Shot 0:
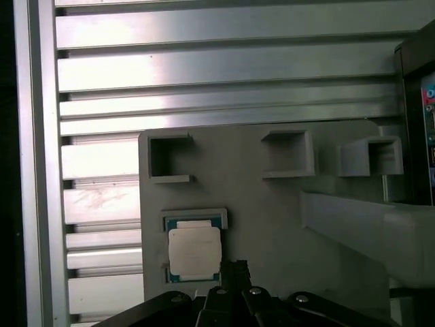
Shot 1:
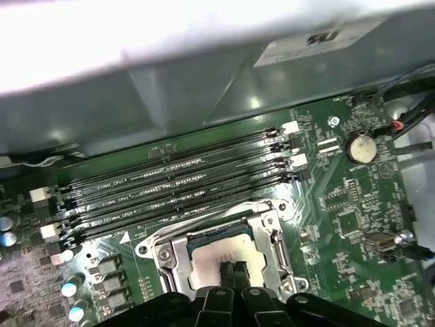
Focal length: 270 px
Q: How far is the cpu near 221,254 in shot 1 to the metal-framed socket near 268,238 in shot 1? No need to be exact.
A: roughly 3 centimeters
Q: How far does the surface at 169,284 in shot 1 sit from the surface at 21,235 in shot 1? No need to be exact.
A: It comes to 9 centimeters.
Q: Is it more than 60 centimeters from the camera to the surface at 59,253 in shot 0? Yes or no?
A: No.
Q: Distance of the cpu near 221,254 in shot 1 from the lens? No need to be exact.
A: Approximately 17 centimeters.
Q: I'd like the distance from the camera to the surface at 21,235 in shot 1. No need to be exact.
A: About 16 centimeters from the camera.
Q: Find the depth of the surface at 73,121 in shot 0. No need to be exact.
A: The surface at 73,121 in shot 0 sits about 25 centimeters away.
